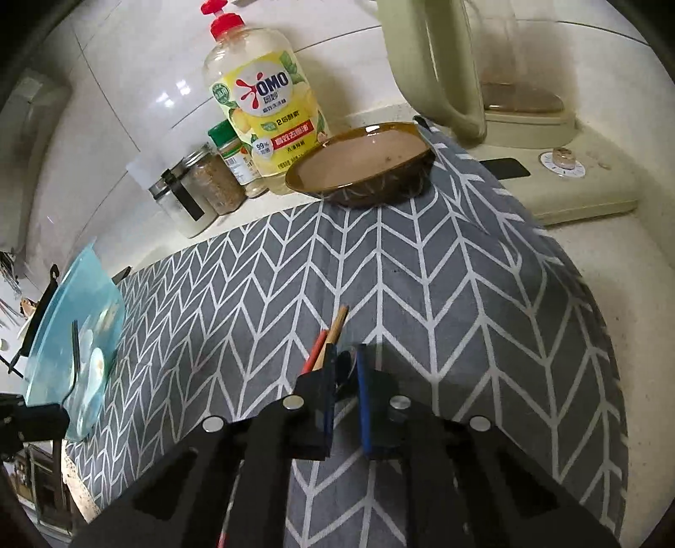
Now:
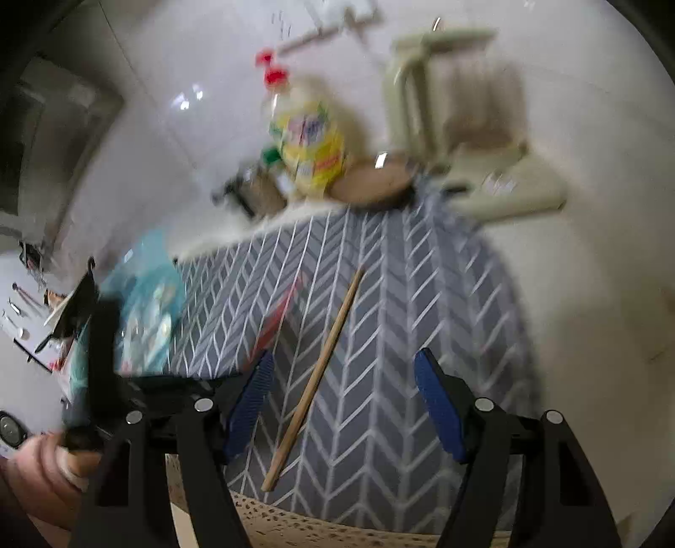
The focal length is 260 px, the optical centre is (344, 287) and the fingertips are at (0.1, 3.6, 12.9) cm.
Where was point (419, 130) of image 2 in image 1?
[441, 79]
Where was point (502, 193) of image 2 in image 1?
[570, 181]
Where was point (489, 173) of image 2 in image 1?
[543, 150]
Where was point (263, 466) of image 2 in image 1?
out of view
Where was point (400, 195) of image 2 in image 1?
[406, 177]
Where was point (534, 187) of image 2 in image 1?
[606, 177]
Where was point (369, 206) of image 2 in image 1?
[353, 197]
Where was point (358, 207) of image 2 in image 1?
[336, 196]
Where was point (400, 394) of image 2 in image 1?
out of view
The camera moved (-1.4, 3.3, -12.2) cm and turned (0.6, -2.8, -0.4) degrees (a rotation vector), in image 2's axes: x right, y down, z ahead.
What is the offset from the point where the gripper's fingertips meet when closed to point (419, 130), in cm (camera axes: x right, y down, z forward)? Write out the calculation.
In image 1: (441, 79)
Lens distortion: too large to triangulate
Estimated depth ≈ 23.1 cm
Right of the camera ≈ 8.0 cm
Down from the camera ≈ -16.7 cm
From the fingertips = (right, down, depth) − fingertips = (8.0, -16.7, 23.1) − (0.1, 3.6, 12.9) = (7.9, -20.3, 10.2) cm
If I closed now, would that point be between the fingertips? no
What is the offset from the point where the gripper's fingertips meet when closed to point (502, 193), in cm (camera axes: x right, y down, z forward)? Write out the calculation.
In image 1: (570, 181)
Lens distortion: too large to triangulate
Estimated depth ≈ 22.7 cm
Right of the camera ≈ 16.9 cm
Down from the camera ≈ -10.1 cm
From the fingertips = (right, down, depth) − fingertips = (16.9, -10.1, 22.7) − (0.1, 3.6, 12.9) = (16.8, -13.7, 9.8) cm
If I closed now, would that point be between the fingertips? no
